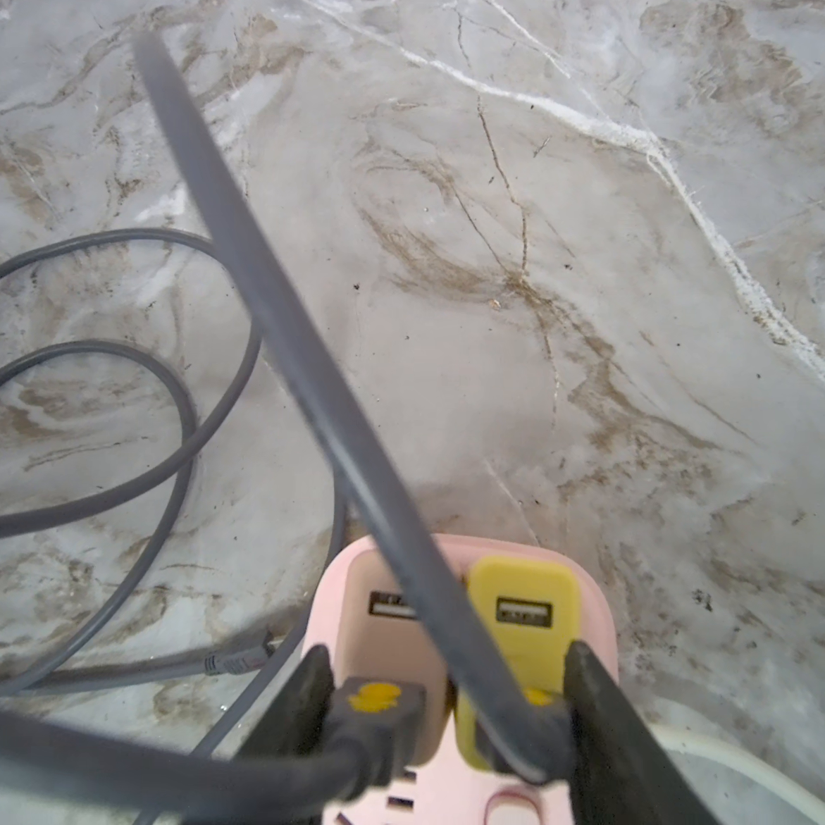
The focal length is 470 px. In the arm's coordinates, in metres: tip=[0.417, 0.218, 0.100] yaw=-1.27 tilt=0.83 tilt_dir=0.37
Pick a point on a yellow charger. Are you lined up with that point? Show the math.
Yellow charger: at (523, 594)
Spot straight below the gripper: (452, 670)
Error right in the image ≈ 0.015 m
Error up in the image ≈ 0.014 m
Image right, in the arm's axes = (cos(yaw), sin(yaw)) = (cos(-1.27), sin(-1.27)) = (0.296, -0.955)
Image up, in the arm's axes = (-sin(yaw), cos(yaw)) = (0.955, 0.296)
Move = error right × image right + error up × image up = 0.015 × (0.296, -0.955) + 0.014 × (0.955, 0.296) = (0.018, -0.010) m
New position = tip + move = (0.417, 0.218) + (0.018, -0.010) = (0.435, 0.208) m
Length of the move = √(0.018² + (-0.010)²) = 0.021 m
Lined up (within 0.02 m)? 0.021 ≥ 0.02, so no
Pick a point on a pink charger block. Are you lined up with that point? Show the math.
Pink charger block: at (452, 794)
Spot straight below the gripper: (452, 670)
Error right in the image ≈ -0.003 m
Error up in the image ≈ -0.035 m
Image right, in the arm's axes = (cos(yaw), sin(yaw)) = (cos(-1.27), sin(-1.27)) = (0.296, -0.955)
Image up, in the arm's axes = (-sin(yaw), cos(yaw)) = (0.955, 0.296)
Move = error right × image right + error up × image up = -0.003 × (0.296, -0.955) + (-0.035) × (0.955, 0.296) = (-0.034, -0.007) m
New position = tip + move = (0.417, 0.218) + (-0.034, -0.007) = (0.383, 0.211) m
Length of the move = √((-0.034)² + (-0.007)²) = 0.035 m
Lined up (within 0.02 m)? 0.035 ≥ 0.02, so no
